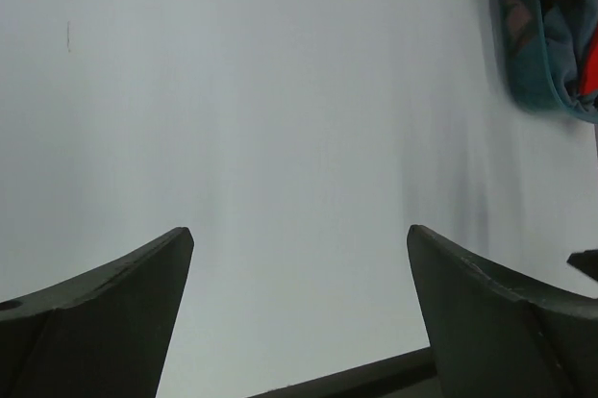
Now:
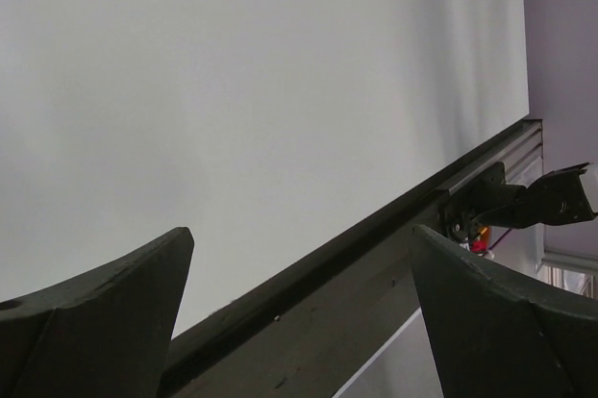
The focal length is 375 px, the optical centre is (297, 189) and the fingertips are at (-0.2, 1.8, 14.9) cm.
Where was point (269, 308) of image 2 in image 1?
out of view
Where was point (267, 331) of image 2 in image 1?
out of view
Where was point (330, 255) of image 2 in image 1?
[376, 377]
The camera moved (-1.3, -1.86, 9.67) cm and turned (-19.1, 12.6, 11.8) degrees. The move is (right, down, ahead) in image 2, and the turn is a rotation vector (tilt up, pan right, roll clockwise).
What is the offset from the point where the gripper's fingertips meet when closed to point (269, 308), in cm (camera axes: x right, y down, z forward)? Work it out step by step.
In image 1: out of view, so can't triangulate
Depth by eye ~ 32.7 cm
Right of the camera = (x - centre x) * depth / focal length = (269 - 297) * 32.7 / 375 = -2.4 cm
Down from the camera = (y - centre y) * depth / focal length = (308 - 189) * 32.7 / 375 = 10.4 cm
From the fingertips = (right, down, depth) - fingertips = (-2.4, 10.4, 32.7) - (-0.2, 1.8, 14.9) = (-2.2, 8.6, 17.8) cm
Is that point where the fingertips would close? no
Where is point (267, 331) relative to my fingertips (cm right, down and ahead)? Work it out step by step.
In image 1: out of view, so can't triangulate
Depth by eye ~ 32.0 cm
Right of the camera = (x - centre x) * depth / focal length = (267 - 297) * 32.0 / 375 = -2.6 cm
Down from the camera = (y - centre y) * depth / focal length = (331 - 189) * 32.0 / 375 = 12.1 cm
From the fingertips = (right, down, depth) - fingertips = (-2.6, 12.1, 32.0) - (-0.2, 1.8, 14.9) = (-2.4, 10.3, 17.1) cm
Is that point where the fingertips would close? no
